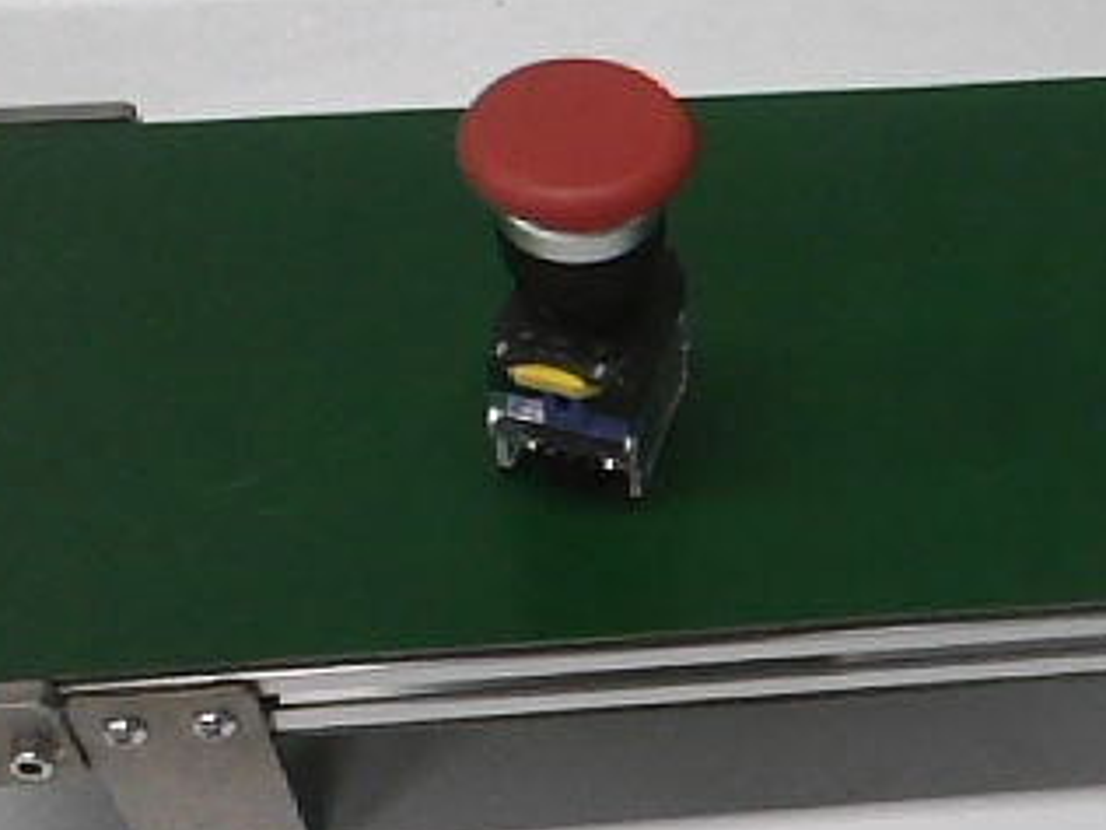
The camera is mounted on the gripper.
greater camera distance (the red button at pixel column 575, row 141, the green conveyor belt at pixel column 92, row 400) = green conveyor belt
the red button at pixel column 575, row 141 width across (mm) = 36
true distance the green conveyor belt at pixel column 92, row 400 to the red button at pixel column 575, row 141 (mm) = 126
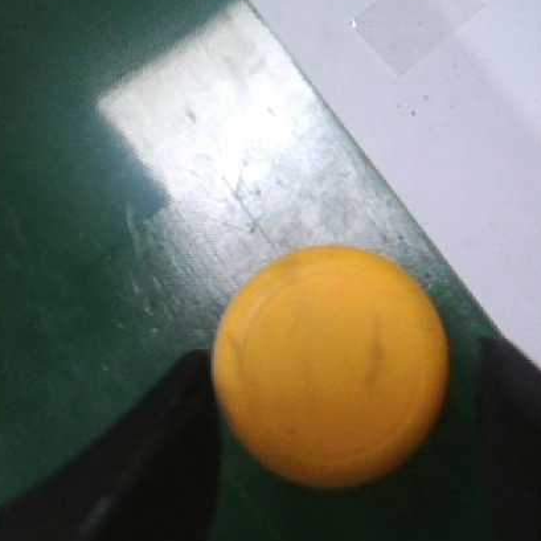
the yellow button at pixel column 331, row 365 width across (mm) = 40
